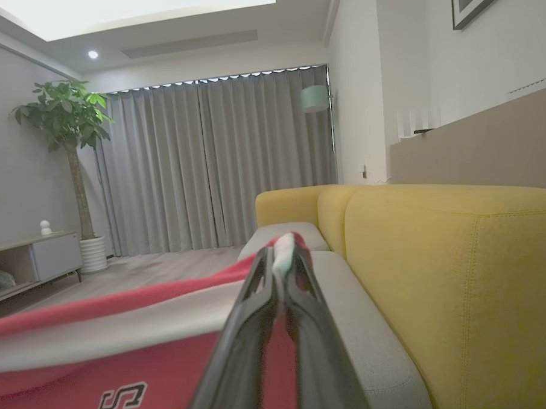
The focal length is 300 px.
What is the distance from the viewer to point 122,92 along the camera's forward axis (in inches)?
147.67

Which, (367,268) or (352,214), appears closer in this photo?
(367,268)

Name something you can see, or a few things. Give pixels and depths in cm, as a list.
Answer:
- potted plant [67,117]: 295.5 cm

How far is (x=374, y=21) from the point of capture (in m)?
1.769

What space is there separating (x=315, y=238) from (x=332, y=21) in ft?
7.527

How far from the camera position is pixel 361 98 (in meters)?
2.194

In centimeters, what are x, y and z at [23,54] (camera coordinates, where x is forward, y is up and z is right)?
(286.6, 141.2, -234.0)

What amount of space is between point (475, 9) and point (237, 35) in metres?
2.631

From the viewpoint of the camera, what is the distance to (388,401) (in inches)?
20.53

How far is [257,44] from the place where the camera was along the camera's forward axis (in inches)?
141.34

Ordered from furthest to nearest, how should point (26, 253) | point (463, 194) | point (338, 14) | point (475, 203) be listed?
point (338, 14), point (26, 253), point (463, 194), point (475, 203)

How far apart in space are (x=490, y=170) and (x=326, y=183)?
2.820 meters

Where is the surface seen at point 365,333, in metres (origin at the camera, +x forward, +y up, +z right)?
(0.701, -0.317, 0.228)

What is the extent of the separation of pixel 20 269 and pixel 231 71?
291.3 centimetres

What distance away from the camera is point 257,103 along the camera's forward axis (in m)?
3.687

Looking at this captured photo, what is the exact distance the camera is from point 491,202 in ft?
1.714

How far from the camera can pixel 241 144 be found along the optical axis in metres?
3.711

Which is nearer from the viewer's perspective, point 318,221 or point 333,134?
point 318,221
